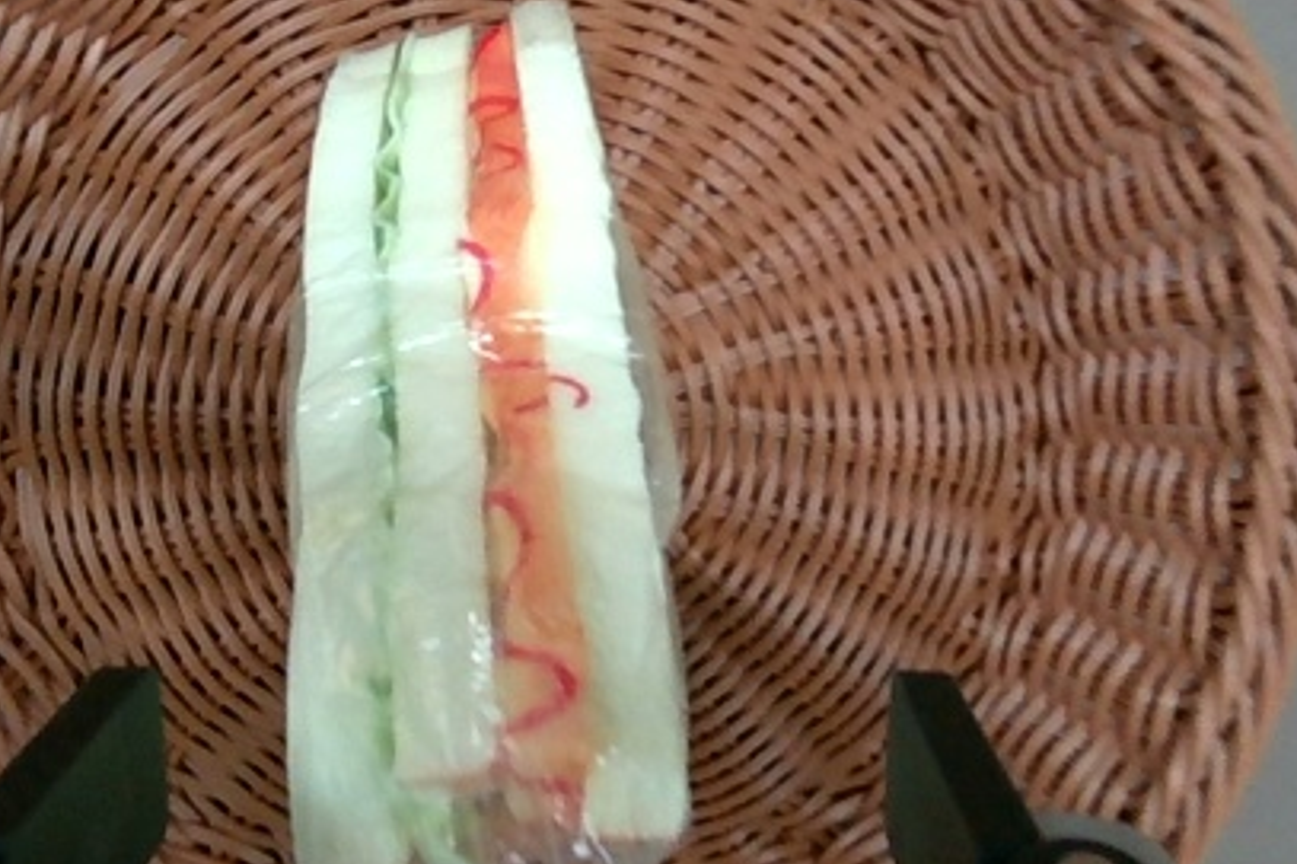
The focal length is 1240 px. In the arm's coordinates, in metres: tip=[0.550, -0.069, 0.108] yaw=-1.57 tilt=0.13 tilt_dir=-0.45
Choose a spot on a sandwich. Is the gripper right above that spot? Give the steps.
Sandwich: at (482, 537)
Where the gripper would land: (535, 693)
Offset right in the picture ≈ -0.007 m
Offset up in the picture ≈ 0.022 m
Picture right, in the arm's axes = (cos(yaw), sin(yaw)) = (cos(-1.57), sin(-1.57)) = (0.001, -1.000)
Picture up, in the arm's axes = (-sin(yaw), cos(yaw)) = (1.000, 0.001)
Move = offset right × picture right + offset up × picture up = -0.007 × (0.001, -1.000) + 0.022 × (1.000, 0.001) = (0.022, 0.007) m
Target = tip + move = (0.550, -0.069) + (0.022, 0.007) = (0.572, -0.062) m
Distance to move = √(0.022² + 0.007²) = 0.023 m
Lined up (within 0.02 m)? 0.023 ≥ 0.02, so no
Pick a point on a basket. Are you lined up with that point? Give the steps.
Basket: at (1002, 250)
Where the gripper would land: (535, 693)
Offset right in the picture ≈ 0.096 m
Offset up in the picture ≈ 0.057 m
Picture right, in the arm's axes = (cos(yaw), sin(yaw)) = (cos(-1.57), sin(-1.57)) = (0.001, -1.000)
Picture up, in the arm's axes = (-sin(yaw), cos(yaw)) = (1.000, 0.001)
Move = offset right × picture right + offset up × picture up = 0.096 × (0.001, -1.000) + 0.057 × (1.000, 0.001) = (0.057, -0.096) m
Target = tip + move = (0.550, -0.069) + (0.057, -0.096) = (0.607, -0.165) m
Distance to move = √(0.057² + (-0.096)²) = 0.112 m
Lined up (within 0.02 m)? 0.112 ≥ 0.02, so no
